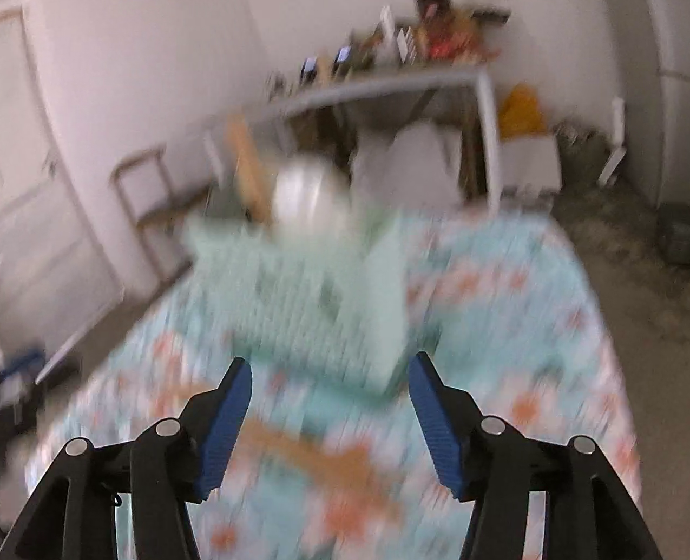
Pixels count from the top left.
Q1. Ranking point (x=510, y=353) and point (x=463, y=104) by distance from the camera, which comes out farther?
A1. point (x=463, y=104)

Q2. Compute the depth of the caddy @ (x=310, y=302) in camera coordinates. (Unit: cm)
A2. 22.0 centimeters

Q3. How far does point (x=425, y=226) lie from the point of view of this shot, in cm?
A3. 41.8 centimeters

